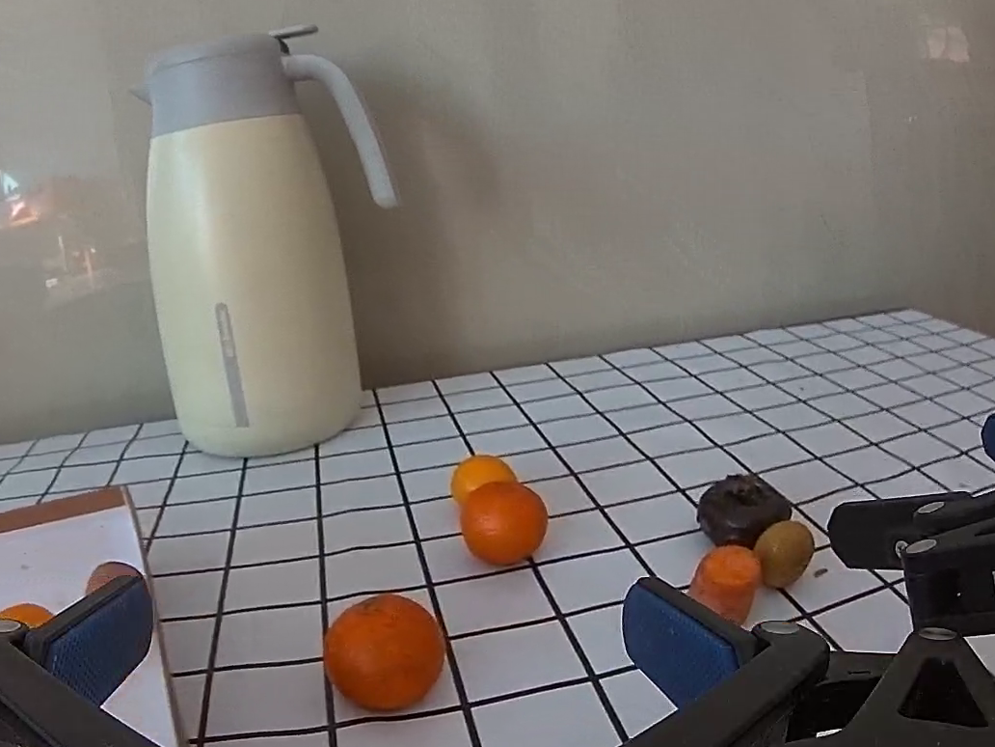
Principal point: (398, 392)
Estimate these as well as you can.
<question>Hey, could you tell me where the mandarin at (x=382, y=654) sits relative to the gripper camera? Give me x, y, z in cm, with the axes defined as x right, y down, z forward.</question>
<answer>(-0.3, 8.2, 23.2)</answer>
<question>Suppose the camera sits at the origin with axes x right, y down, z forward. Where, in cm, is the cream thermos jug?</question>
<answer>(-8.7, -8.2, 43.4)</answer>
